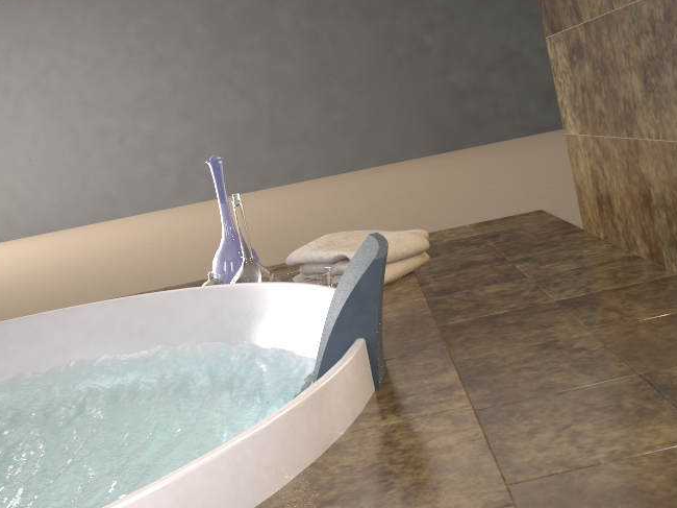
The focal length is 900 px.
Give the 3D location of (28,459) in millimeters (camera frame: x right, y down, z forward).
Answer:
(-543, 352, 1716)

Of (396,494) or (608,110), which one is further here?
(608,110)

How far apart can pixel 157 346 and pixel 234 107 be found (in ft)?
24.2

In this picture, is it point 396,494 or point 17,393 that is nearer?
point 396,494

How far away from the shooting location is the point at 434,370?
155 centimetres

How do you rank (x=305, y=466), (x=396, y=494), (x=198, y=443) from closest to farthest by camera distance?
(x=396, y=494) < (x=305, y=466) < (x=198, y=443)

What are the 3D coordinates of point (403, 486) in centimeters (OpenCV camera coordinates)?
(8, 27, 113)

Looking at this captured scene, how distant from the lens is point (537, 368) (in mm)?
1842

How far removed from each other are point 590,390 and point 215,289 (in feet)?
3.51

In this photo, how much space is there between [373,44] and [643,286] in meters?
7.49

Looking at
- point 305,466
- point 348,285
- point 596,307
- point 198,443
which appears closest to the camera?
point 305,466

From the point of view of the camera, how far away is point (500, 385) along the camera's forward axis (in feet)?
5.89

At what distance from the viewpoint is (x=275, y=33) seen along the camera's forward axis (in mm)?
9404

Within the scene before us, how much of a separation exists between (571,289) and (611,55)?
0.66 meters

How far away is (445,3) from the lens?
9.33 meters

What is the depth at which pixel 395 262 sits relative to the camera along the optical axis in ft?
8.01

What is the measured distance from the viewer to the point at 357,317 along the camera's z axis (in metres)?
1.51

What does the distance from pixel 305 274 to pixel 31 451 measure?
0.86 m

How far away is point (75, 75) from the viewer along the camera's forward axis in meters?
9.49

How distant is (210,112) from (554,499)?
8.61m

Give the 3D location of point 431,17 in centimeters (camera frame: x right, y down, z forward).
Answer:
(99, -252, 936)

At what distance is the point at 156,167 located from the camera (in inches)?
379

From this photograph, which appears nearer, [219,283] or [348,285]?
[348,285]
